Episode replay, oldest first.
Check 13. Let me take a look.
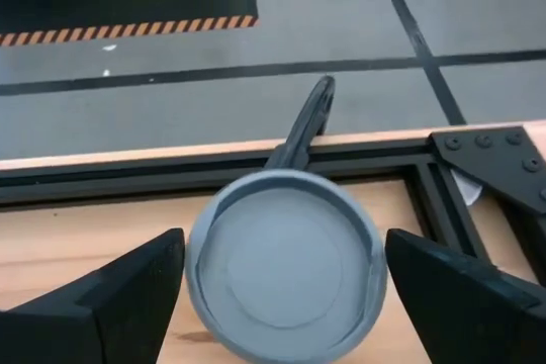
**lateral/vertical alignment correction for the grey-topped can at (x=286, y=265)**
Left: 0.2 cm; down: 0.8 cm

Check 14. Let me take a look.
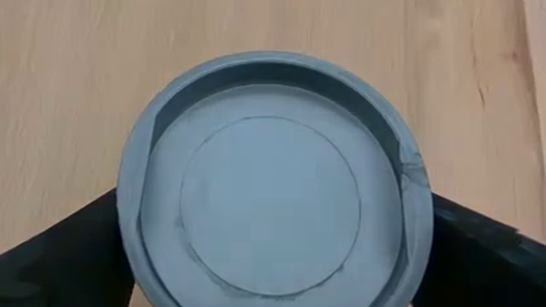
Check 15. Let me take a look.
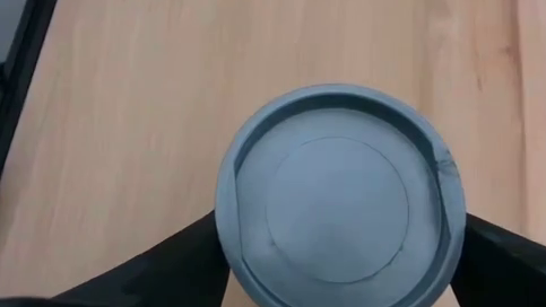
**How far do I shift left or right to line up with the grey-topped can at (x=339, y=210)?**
Left: 0.1 cm

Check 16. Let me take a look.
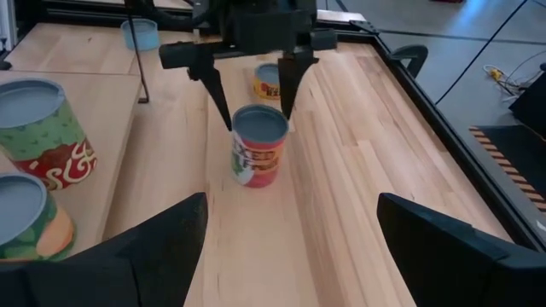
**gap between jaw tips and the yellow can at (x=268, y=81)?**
38.5 cm

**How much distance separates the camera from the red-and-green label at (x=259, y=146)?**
30.8 cm

